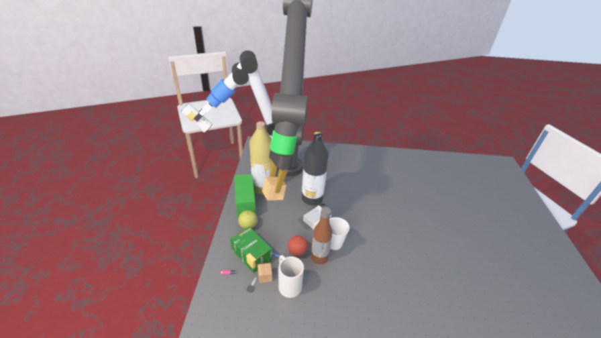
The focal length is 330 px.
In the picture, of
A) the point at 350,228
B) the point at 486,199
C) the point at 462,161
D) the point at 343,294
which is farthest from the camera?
the point at 462,161

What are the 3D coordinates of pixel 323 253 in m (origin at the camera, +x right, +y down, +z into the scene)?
(0.075, 0.276, 1.084)

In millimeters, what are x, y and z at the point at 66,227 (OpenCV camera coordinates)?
(-1592, 395, 2273)

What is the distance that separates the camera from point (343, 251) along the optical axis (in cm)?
116.7

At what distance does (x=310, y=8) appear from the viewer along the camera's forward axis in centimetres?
111.8

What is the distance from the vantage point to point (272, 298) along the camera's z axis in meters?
1.02

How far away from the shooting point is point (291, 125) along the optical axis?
0.93 metres

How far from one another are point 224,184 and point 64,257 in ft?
3.71

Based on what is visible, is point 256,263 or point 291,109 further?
point 256,263

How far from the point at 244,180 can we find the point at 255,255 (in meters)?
0.33

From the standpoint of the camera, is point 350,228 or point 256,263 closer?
point 256,263

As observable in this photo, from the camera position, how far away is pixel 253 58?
1288 millimetres

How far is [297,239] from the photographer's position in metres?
1.12

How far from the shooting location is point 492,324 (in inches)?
38.85

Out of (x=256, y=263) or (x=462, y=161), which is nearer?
(x=256, y=263)

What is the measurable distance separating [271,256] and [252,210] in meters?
0.20

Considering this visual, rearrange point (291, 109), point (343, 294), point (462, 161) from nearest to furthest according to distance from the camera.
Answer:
point (291, 109) < point (343, 294) < point (462, 161)

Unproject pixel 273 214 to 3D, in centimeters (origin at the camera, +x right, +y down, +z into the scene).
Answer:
(-10.5, 17.5, 128.6)

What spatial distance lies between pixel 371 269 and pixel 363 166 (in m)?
0.55

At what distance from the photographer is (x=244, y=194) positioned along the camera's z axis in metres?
1.24

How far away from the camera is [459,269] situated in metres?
1.13

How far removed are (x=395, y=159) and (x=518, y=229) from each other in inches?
22.21

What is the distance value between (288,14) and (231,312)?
3.092 ft
